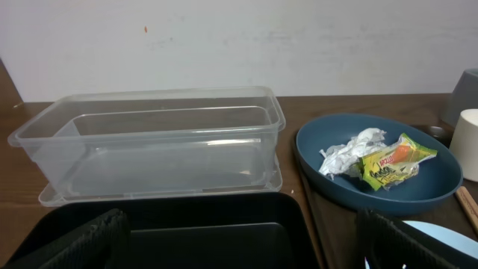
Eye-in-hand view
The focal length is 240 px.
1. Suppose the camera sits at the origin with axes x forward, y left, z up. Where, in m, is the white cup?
(0.323, -0.300, -0.015)
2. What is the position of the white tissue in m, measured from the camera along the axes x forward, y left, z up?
(0.341, -0.143, -0.029)
